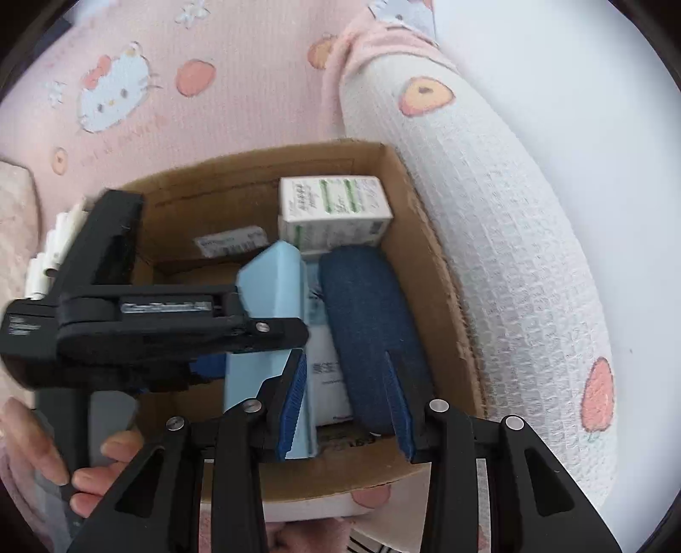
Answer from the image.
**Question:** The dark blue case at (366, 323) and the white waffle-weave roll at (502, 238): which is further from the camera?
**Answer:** the dark blue case

